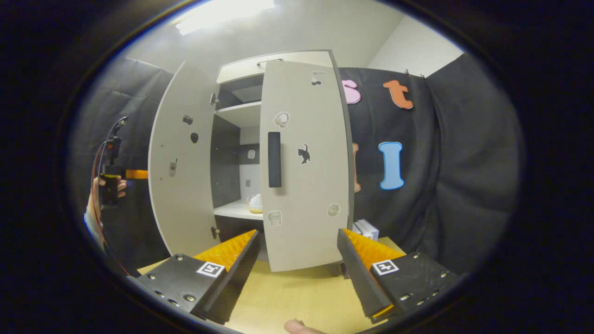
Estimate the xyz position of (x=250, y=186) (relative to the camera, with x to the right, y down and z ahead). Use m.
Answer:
(-0.257, 0.100, 0.774)

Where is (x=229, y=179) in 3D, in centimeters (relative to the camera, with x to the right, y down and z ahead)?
(-32.8, 4.8, 66.7)

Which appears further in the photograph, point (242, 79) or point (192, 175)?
point (242, 79)

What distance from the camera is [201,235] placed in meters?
0.39

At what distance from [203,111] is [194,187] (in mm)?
311

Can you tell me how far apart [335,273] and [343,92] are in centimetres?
78.7

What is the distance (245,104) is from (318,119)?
1.060ft

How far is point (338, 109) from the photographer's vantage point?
40.8 centimetres

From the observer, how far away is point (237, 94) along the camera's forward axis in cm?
63.0

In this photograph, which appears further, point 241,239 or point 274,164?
point 274,164

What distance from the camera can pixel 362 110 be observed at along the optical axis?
79.1 centimetres

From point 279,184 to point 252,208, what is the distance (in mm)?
235

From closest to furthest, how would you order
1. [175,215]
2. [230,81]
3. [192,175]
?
1. [175,215]
2. [192,175]
3. [230,81]

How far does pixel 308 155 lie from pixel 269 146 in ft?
0.33

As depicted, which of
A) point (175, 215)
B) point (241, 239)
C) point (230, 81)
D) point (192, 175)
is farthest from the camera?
point (230, 81)

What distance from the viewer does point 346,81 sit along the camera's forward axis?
0.81 metres

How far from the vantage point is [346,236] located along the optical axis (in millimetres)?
123

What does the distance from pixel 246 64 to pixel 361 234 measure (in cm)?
92.4

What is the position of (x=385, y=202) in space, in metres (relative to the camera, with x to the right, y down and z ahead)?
(0.530, 0.219, 0.769)

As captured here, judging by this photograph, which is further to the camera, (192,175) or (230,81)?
(230,81)

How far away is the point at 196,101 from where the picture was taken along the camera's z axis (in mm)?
375

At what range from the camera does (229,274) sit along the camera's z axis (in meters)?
0.06
